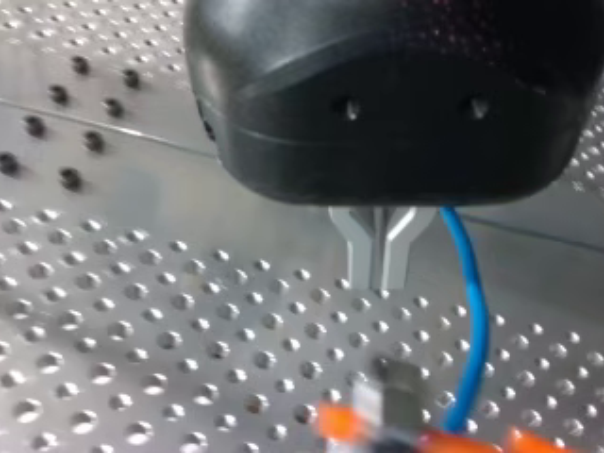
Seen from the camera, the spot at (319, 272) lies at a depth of 27.9 centimetres.
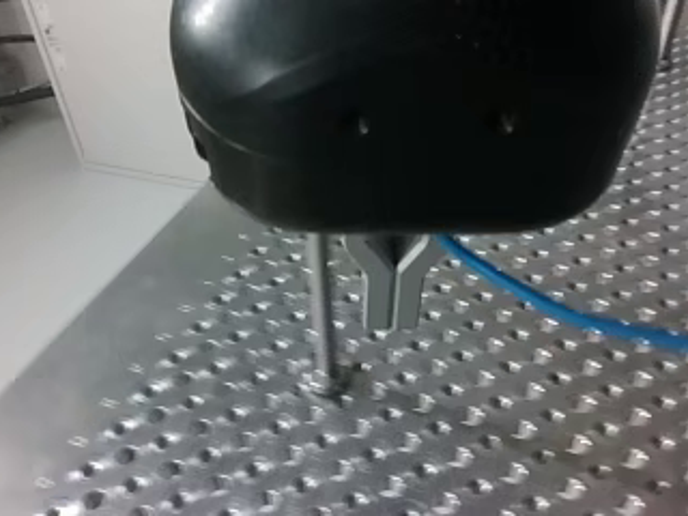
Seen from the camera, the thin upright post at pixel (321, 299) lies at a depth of 24.5 centimetres.
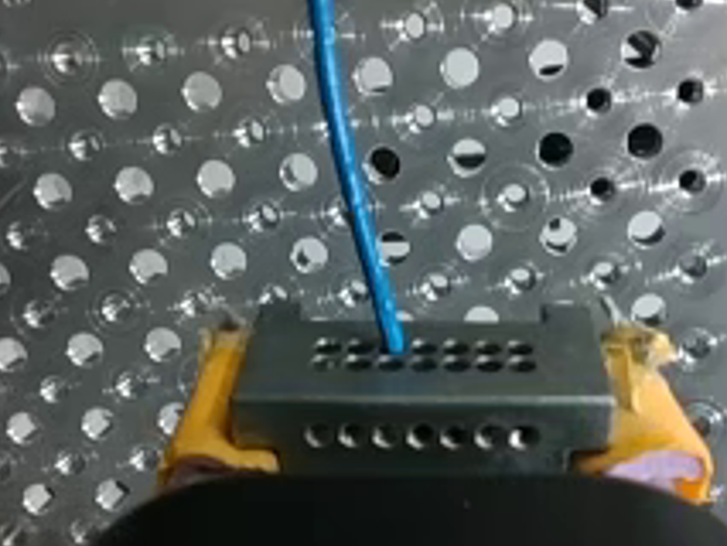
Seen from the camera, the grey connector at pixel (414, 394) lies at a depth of 11.4 centimetres.
